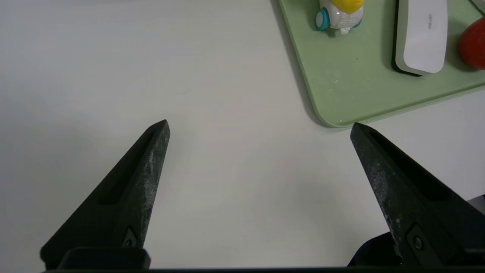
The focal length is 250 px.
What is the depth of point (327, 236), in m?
0.291
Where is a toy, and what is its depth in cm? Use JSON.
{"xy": [341, 12], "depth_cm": 30.1}
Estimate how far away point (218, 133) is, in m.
0.290
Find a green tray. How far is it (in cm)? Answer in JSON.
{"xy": [361, 92], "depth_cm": 32.4}
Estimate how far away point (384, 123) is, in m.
0.324
